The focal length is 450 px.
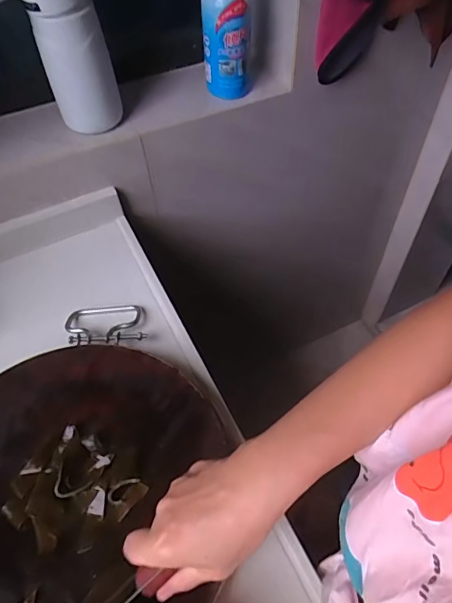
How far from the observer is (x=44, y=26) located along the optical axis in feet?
1.651

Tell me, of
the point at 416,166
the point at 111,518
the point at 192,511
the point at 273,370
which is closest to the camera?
the point at 192,511

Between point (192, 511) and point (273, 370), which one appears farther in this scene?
point (273, 370)

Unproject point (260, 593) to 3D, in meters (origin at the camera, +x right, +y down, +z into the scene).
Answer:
(0.032, 0.260, 0.416)

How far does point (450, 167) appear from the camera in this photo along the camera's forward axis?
966mm

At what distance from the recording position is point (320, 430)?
1.051 ft

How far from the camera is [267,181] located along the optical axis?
0.831m

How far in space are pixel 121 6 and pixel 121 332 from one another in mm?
583

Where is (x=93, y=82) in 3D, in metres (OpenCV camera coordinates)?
(-0.165, -0.274, 0.559)

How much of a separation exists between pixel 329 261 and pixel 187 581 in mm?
944

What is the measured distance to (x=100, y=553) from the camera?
39.6cm

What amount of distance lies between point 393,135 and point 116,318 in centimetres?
68.5

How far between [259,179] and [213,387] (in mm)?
438

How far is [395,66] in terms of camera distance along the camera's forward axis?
75.3 cm

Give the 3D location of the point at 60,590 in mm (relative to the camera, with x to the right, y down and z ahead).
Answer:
(-132, 232, 385)

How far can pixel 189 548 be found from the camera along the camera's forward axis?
31.4cm

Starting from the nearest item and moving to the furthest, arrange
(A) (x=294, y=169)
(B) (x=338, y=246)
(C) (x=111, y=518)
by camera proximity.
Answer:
(C) (x=111, y=518) → (A) (x=294, y=169) → (B) (x=338, y=246)

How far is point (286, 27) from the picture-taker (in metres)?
0.623

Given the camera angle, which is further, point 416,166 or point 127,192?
point 416,166

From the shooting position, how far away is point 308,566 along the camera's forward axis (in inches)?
16.77

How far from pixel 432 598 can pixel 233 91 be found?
2.062ft

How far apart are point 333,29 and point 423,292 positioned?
39.89 inches

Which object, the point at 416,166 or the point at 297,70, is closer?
the point at 297,70
